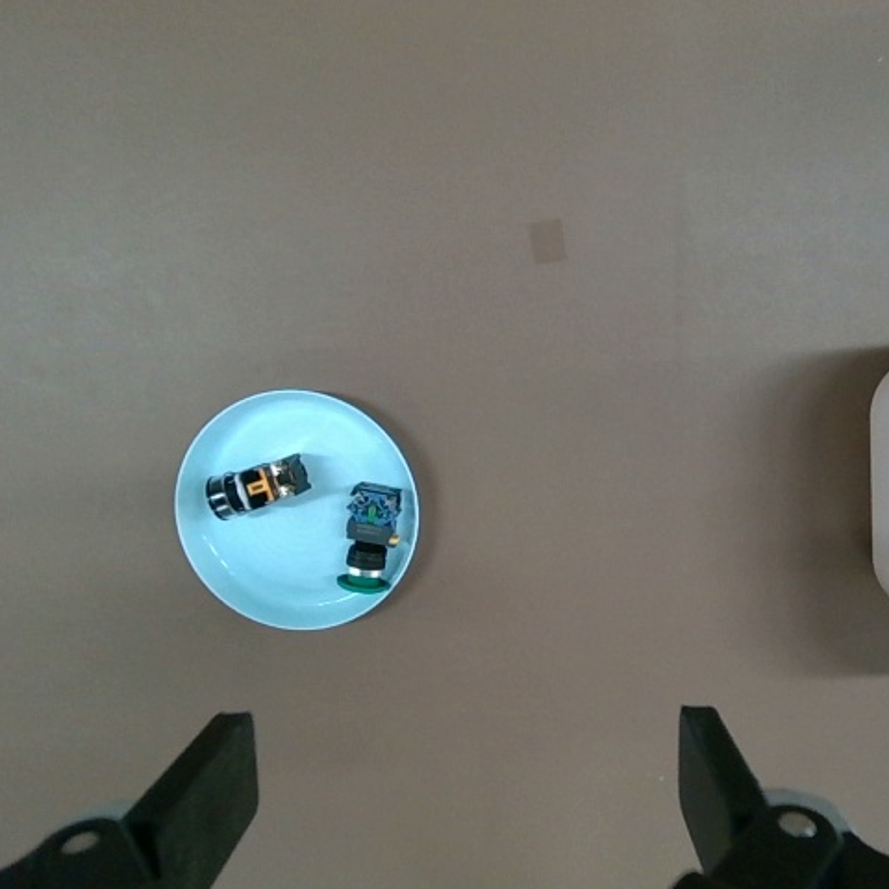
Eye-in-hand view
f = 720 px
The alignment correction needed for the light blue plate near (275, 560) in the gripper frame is 0.179 m left and 0.056 m down.
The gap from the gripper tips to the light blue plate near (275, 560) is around 0.432 m.
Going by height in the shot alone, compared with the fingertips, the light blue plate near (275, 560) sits higher.
